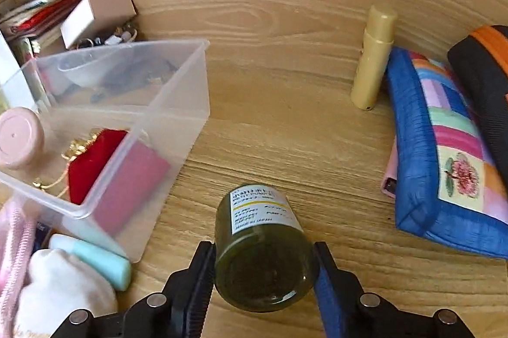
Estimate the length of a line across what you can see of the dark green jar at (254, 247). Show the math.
Physical size ≈ 3.7 cm
Endpoints: (216, 248), (312, 247)
Size in the image = √((312 - 216)² + (248 - 247)²) = 96 px
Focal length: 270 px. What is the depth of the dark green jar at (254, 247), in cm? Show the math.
Distance = focal length · physical size / size in the image = 270 · 3.7 / 96 = 10.4 cm
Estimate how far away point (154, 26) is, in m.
0.282
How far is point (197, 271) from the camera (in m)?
0.091
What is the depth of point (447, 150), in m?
0.136
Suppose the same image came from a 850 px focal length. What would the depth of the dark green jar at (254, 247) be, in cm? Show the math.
Distance = focal length · physical size / size in the image = 850 · 3.7 / 96 = 32.8 cm
